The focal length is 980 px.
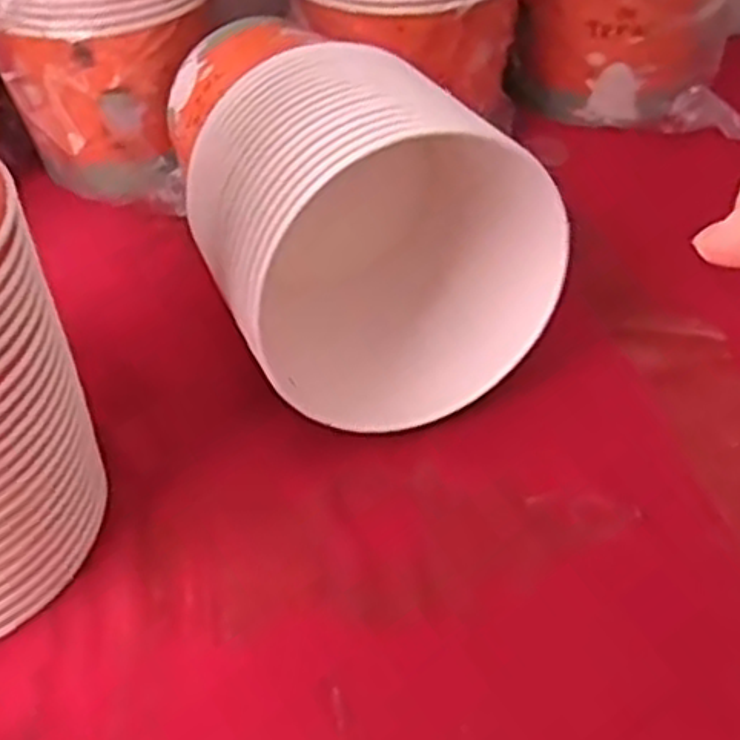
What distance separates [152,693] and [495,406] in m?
0.23

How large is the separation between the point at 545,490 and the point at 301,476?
0.12m

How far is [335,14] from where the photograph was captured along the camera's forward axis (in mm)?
663

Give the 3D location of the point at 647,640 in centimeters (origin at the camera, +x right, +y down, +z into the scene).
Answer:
(12.0, 11.7, 43.8)

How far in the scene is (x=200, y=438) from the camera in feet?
1.70

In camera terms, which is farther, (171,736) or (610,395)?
(610,395)

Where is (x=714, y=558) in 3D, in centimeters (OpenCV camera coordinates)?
(16.2, 8.8, 47.3)

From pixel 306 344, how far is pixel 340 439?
9.1 cm

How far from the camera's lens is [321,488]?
496mm

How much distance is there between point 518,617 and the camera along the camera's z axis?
17.66 inches

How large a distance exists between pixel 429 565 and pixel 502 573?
0.03 metres

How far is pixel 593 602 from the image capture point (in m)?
0.45

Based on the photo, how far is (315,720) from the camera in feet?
1.36

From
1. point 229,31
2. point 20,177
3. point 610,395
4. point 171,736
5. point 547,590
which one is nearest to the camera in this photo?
point 171,736

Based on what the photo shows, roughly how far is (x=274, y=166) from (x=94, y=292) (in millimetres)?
191

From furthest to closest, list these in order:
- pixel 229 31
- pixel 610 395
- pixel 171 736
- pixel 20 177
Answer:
1. pixel 20 177
2. pixel 229 31
3. pixel 610 395
4. pixel 171 736

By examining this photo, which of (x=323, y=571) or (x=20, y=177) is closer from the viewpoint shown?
(x=323, y=571)

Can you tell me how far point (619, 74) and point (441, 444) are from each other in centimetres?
37.4

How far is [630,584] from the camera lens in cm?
45.9

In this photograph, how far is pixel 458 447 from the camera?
0.52 metres

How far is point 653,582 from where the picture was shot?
460mm

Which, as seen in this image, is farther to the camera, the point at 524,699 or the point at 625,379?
the point at 625,379

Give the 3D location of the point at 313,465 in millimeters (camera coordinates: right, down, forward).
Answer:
(-29, 49, 505)
